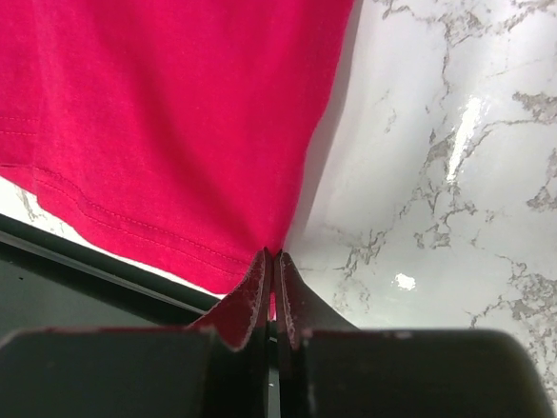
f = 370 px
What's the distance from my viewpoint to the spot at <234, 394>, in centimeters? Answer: About 5.0 cm.
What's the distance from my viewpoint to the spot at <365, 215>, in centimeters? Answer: About 14.0 cm.
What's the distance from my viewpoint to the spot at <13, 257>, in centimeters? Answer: About 21.6 cm.
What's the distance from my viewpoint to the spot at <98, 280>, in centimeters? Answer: About 20.5 cm.
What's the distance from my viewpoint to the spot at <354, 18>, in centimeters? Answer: About 11.9 cm.
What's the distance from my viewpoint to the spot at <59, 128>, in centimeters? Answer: About 15.7 cm.
